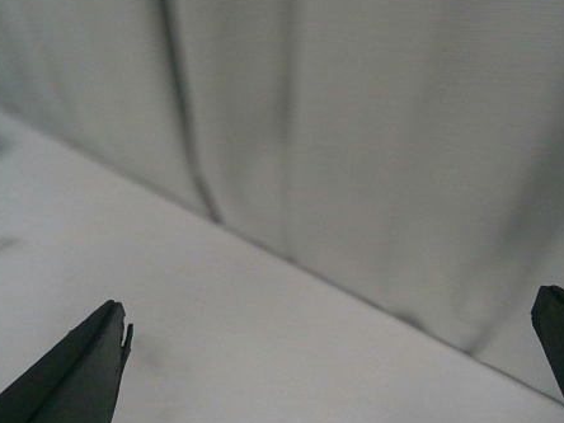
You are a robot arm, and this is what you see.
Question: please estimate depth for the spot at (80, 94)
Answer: 394 mm

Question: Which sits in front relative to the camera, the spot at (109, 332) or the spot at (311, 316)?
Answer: the spot at (109, 332)

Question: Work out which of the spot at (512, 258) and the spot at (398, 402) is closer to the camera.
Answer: the spot at (512, 258)

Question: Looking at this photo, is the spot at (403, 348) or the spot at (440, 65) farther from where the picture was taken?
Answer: the spot at (403, 348)

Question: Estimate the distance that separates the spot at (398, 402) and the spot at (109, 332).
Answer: 282 mm

